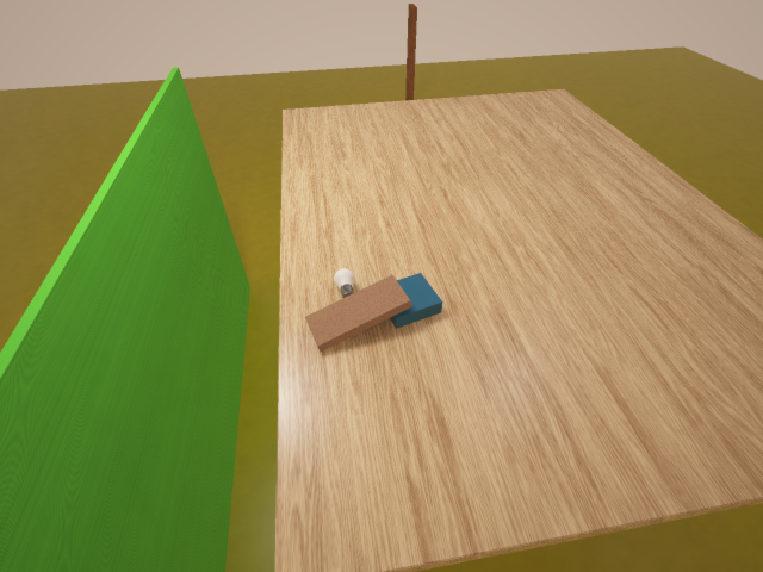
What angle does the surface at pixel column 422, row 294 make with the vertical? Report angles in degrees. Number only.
90
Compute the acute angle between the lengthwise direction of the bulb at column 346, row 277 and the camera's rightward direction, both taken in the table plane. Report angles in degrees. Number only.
78
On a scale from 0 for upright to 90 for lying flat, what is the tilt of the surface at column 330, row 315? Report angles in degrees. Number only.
78
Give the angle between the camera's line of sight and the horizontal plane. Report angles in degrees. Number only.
45
